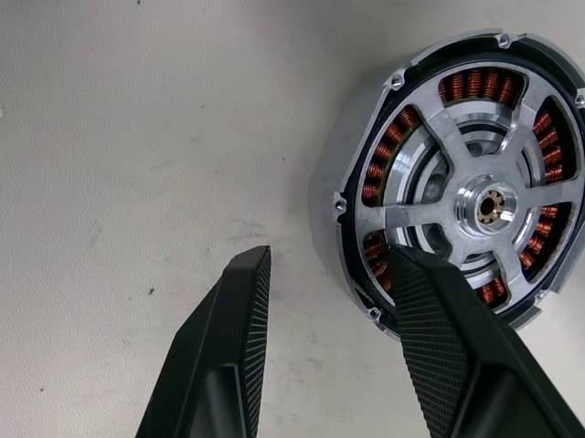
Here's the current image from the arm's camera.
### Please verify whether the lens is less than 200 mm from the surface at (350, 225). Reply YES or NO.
YES

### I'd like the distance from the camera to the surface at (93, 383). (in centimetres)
11.3 cm

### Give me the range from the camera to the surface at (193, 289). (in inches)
4.5 in

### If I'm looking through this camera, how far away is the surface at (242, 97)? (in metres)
0.108 m

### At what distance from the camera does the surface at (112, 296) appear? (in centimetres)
10.9 cm

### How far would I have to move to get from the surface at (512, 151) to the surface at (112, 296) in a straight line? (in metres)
0.129 m

